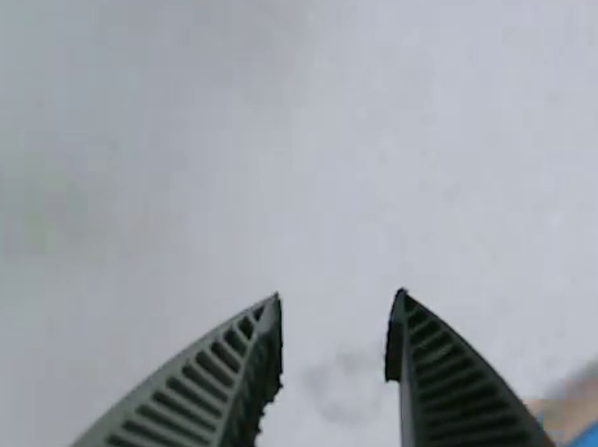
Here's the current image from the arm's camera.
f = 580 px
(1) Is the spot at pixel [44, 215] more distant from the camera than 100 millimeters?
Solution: yes
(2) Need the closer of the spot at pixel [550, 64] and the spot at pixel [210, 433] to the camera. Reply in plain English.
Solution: Going with the spot at pixel [210, 433].
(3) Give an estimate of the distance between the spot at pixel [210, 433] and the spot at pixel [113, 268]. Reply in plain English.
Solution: Looks like 151 millimeters.
